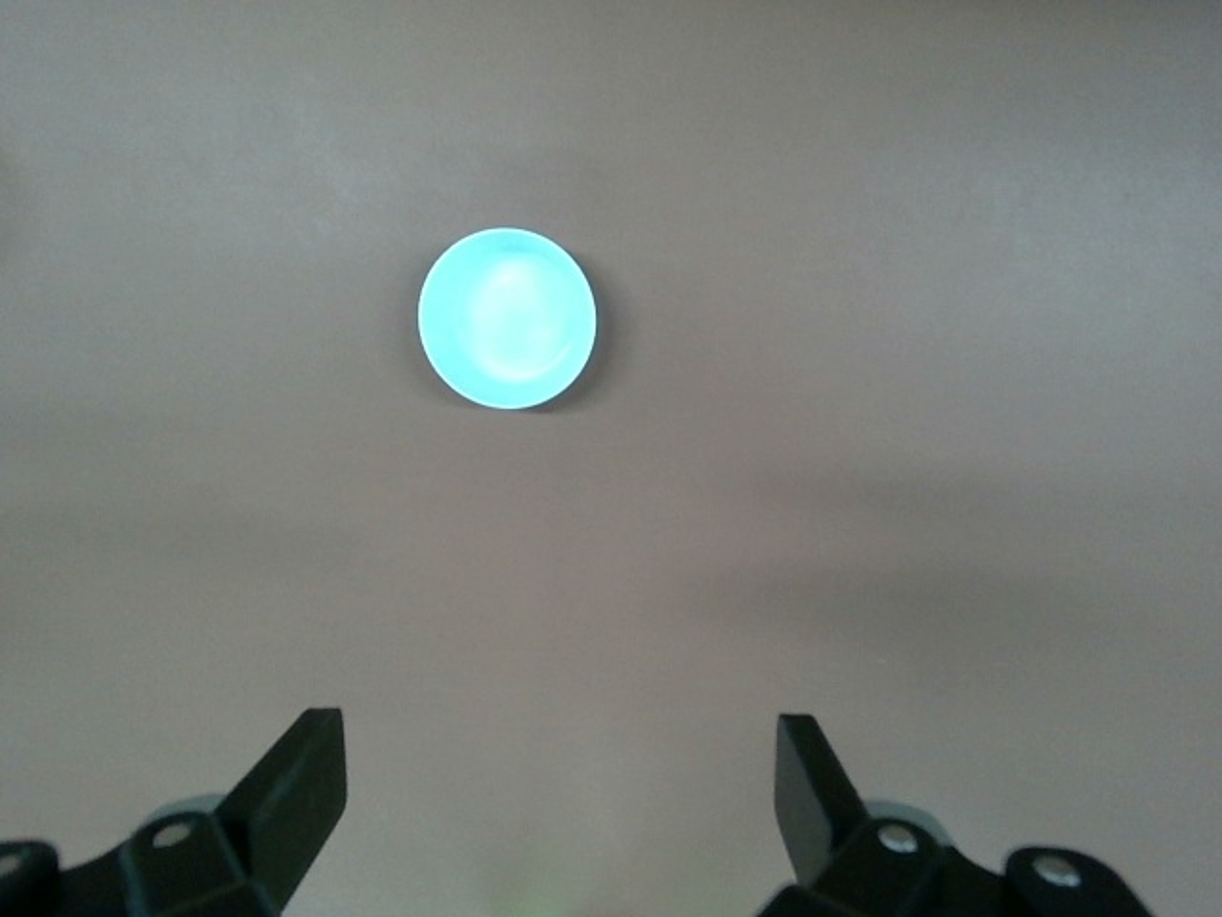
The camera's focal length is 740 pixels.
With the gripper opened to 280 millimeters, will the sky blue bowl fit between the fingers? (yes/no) yes
